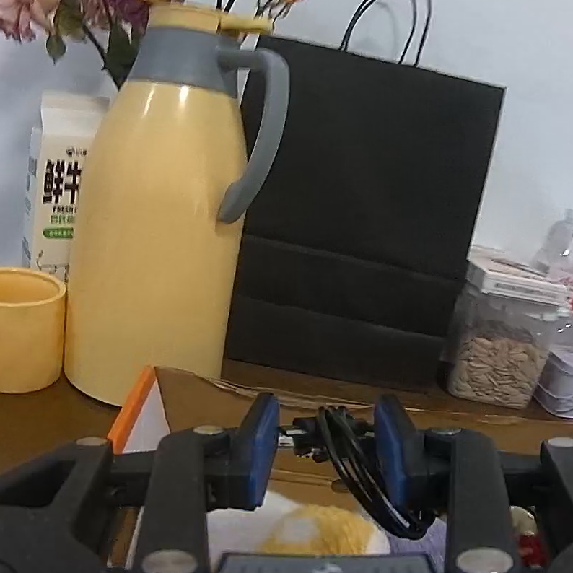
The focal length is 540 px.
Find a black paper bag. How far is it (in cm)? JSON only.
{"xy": [358, 226], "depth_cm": 52.1}
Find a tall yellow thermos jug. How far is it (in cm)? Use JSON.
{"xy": [169, 184], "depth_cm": 36.2}
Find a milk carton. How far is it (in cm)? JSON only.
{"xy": [69, 119], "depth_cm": 43.2}
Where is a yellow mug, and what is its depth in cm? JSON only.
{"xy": [5, 325], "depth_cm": 34.6}
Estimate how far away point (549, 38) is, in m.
0.584
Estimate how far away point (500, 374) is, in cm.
54.1
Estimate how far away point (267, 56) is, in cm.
34.6
